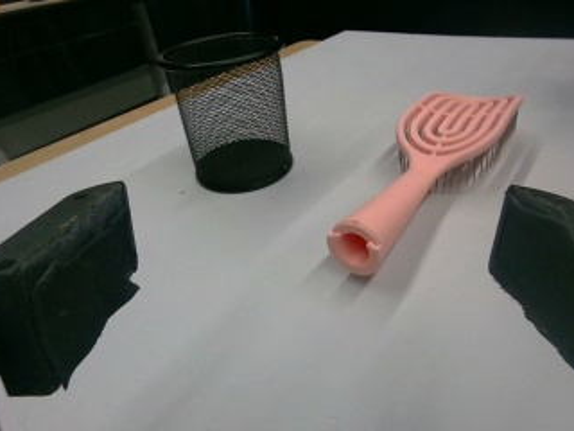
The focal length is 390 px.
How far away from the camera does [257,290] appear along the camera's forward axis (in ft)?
0.701

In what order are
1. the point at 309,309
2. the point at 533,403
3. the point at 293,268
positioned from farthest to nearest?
the point at 293,268 → the point at 309,309 → the point at 533,403

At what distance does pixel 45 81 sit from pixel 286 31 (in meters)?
0.965

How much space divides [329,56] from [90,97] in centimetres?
140.5

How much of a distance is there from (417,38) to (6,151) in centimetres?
152.2

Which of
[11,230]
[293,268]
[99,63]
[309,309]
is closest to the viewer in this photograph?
[309,309]

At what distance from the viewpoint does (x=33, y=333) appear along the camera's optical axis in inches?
2.46

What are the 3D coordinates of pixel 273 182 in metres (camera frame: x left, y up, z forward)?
(0.011, 0.026, 0.304)

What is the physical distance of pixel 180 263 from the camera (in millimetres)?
239

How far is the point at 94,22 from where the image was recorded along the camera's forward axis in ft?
5.197

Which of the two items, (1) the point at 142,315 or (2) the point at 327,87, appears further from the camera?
(2) the point at 327,87

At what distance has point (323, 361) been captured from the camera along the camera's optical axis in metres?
0.173

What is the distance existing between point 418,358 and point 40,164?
16.49 inches

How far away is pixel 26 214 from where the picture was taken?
12.22 inches

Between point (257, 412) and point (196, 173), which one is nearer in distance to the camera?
point (257, 412)

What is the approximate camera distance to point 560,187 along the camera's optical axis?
26.1 cm

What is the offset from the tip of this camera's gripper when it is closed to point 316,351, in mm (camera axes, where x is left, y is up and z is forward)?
(-4, -56, 65)

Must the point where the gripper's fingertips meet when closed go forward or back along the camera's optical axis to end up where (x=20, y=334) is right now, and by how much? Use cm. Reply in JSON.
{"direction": "back", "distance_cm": 5.0}

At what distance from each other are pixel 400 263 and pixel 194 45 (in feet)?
0.717

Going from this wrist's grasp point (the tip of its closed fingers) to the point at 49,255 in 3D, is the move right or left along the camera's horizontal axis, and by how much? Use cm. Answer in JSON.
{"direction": "left", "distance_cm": 5.0}

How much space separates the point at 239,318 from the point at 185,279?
0.047 meters

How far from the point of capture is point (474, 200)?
26.0 centimetres

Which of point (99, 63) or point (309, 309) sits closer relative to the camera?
point (309, 309)

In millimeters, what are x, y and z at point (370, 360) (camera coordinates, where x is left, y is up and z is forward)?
(-37, -64, 171)

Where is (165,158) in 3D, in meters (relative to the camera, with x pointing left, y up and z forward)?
(0.114, 0.053, 0.363)

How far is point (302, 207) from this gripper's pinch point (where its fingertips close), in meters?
0.163

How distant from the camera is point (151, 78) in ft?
5.924
